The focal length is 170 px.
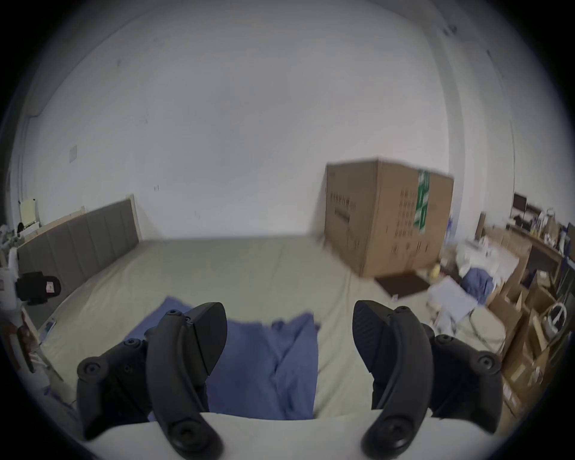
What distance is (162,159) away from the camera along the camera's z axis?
3.158 feet

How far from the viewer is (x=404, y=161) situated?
3.682 feet

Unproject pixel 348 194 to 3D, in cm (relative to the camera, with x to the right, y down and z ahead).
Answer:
(31.0, -18.5, 82.1)

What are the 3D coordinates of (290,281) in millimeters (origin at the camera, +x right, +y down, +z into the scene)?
(15, 211, 687)

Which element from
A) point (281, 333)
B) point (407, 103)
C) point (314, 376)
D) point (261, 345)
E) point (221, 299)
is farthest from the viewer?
point (407, 103)

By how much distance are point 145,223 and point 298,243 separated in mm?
1249

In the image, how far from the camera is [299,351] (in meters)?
0.367

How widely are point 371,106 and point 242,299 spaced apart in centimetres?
149.2

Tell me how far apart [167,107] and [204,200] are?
810 mm

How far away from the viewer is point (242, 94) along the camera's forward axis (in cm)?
89.0

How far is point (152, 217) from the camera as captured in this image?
1.085 meters

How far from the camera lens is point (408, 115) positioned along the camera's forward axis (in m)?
0.989

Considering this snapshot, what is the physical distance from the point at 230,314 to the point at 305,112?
1.212 m

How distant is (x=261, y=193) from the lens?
112.6 centimetres

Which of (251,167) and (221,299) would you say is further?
(251,167)

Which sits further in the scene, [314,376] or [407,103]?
[407,103]

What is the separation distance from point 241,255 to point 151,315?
1.802 feet

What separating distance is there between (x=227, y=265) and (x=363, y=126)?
4.233 feet

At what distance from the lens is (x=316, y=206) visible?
3.903ft

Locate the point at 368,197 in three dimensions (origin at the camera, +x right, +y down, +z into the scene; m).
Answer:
(0.326, -0.132, 0.625)

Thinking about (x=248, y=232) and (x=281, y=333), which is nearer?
(x=281, y=333)

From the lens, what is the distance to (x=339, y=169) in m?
0.907

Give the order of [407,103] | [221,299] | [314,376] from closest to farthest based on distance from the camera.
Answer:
[314,376] → [221,299] → [407,103]
